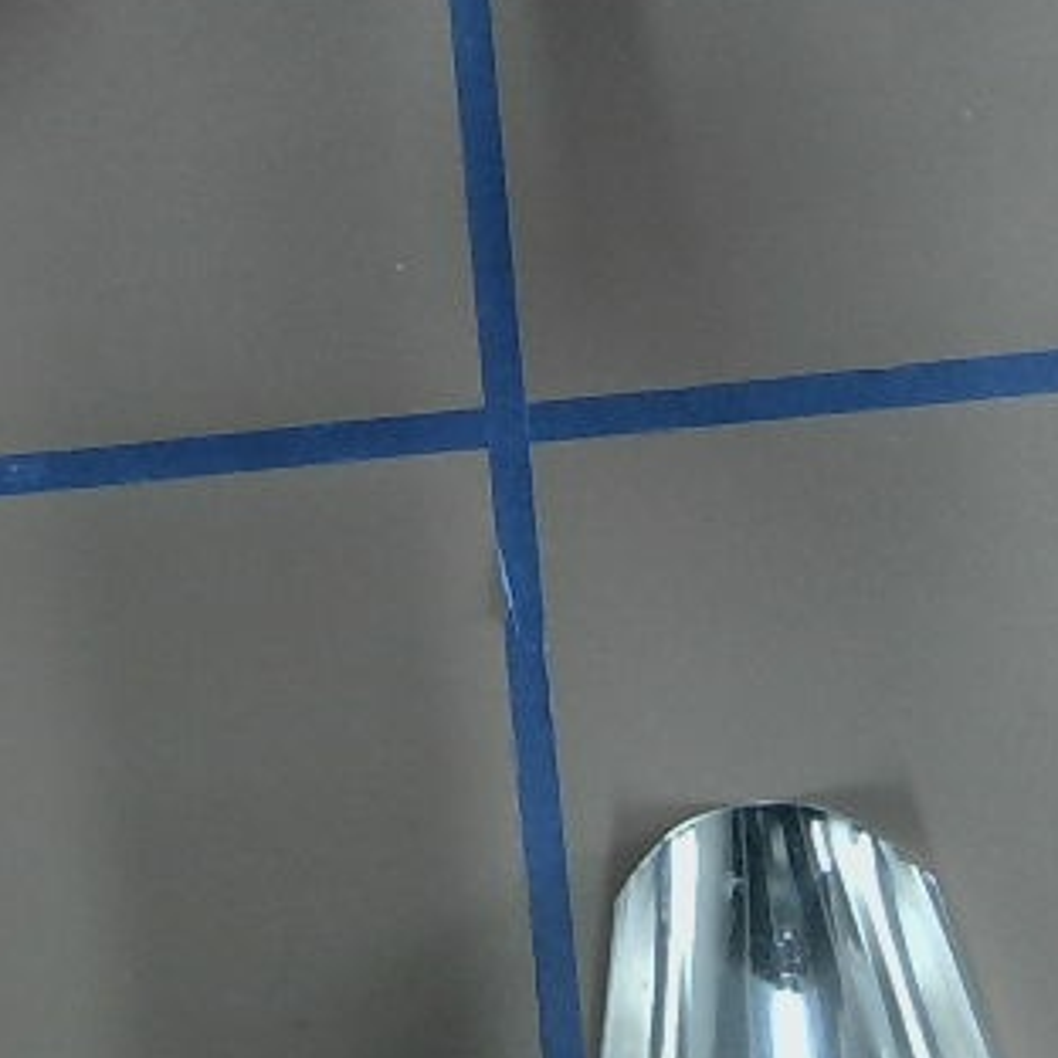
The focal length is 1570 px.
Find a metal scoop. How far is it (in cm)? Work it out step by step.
Location: (801, 1039)
Edge pixels: (605, 1013), (978, 1013)
Size in the image = 978 − 605 = 373 px
Actual size ≈ 8.3 cm
Depth = focal length × actual size / size in the image = 1570 × 8.3 / 373 = 34.9 cm
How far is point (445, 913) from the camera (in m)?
0.38
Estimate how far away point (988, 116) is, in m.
0.37
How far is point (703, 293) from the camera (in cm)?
37.7
